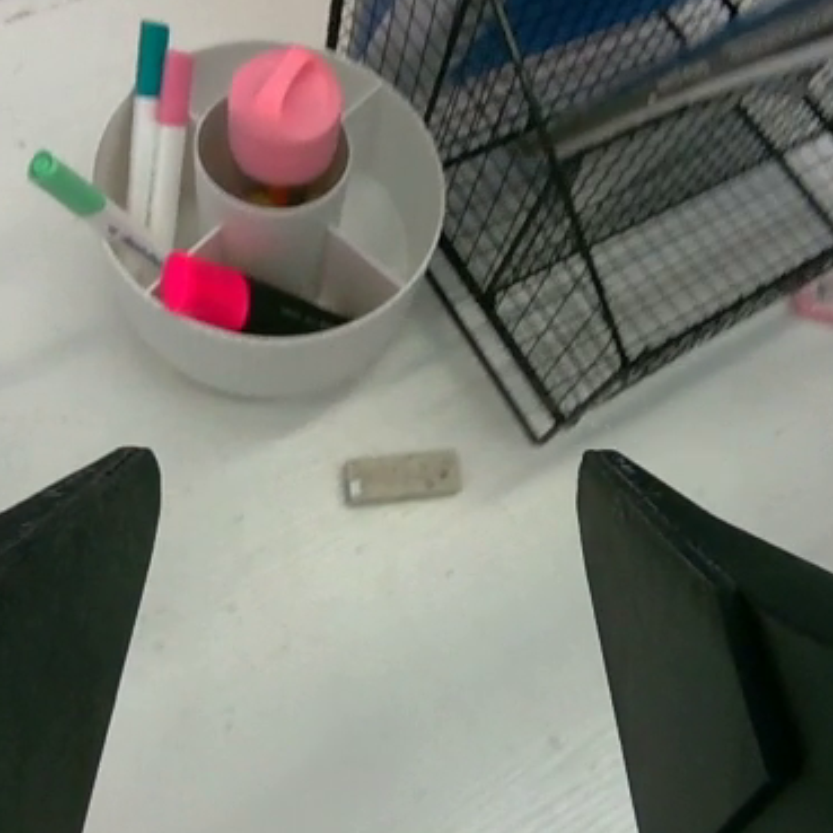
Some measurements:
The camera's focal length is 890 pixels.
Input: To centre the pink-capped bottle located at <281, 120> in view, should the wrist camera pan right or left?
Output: Left
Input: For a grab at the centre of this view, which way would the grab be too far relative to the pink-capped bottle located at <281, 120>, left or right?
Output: Right
